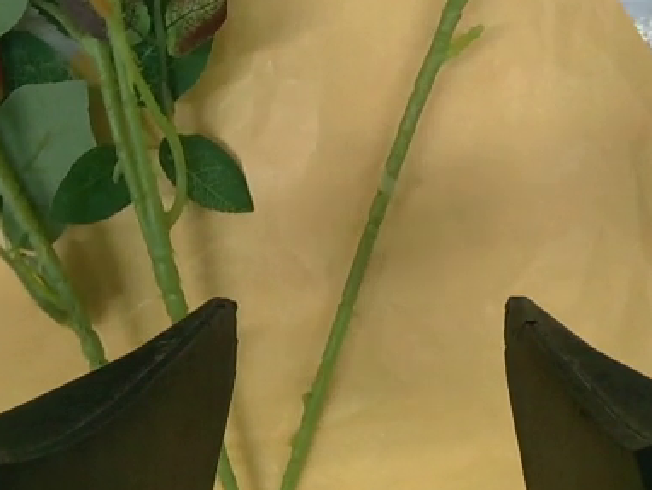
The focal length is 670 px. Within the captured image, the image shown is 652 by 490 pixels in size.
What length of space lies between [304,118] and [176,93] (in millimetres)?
38

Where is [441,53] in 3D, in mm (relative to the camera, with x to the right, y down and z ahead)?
(34, -56, 191)

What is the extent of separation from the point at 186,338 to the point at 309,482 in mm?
131

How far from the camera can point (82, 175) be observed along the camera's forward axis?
0.190m

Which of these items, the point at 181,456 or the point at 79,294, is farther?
the point at 79,294

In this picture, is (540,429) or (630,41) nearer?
(540,429)

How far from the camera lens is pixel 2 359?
24.0cm

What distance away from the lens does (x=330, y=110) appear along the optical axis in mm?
204

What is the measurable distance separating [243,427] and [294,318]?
0.044 meters

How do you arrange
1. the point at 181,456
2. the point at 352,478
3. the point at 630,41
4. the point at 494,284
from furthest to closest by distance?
the point at 352,478, the point at 494,284, the point at 630,41, the point at 181,456

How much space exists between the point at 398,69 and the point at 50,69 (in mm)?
101

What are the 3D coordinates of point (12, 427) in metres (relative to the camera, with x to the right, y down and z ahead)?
(-0.038, 0.022, 0.085)

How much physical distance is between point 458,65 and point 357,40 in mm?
31

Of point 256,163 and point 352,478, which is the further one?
point 352,478

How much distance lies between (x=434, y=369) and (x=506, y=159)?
0.072 metres

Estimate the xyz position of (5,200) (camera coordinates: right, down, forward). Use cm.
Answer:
(-8.9, -1.3, 19.5)

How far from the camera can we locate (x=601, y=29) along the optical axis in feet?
0.613

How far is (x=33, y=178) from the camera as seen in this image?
20.1 cm

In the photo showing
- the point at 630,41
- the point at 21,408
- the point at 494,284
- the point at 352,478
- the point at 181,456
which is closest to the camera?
the point at 21,408

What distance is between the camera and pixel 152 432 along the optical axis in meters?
0.103

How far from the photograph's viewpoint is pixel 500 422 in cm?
22.1

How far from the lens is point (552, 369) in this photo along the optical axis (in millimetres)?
101

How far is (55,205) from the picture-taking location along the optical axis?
0.615ft
